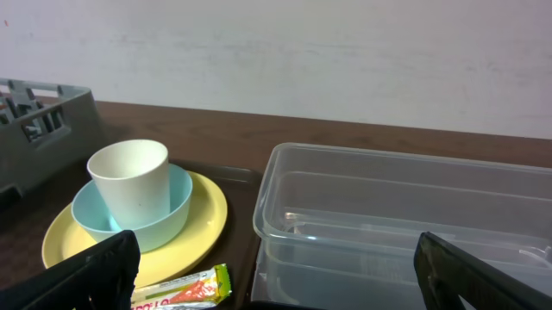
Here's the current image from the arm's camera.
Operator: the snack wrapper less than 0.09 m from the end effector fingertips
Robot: no
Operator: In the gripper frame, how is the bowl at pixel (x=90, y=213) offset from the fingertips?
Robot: left by 0.189 m, down by 0.104 m, forward by 0.162 m
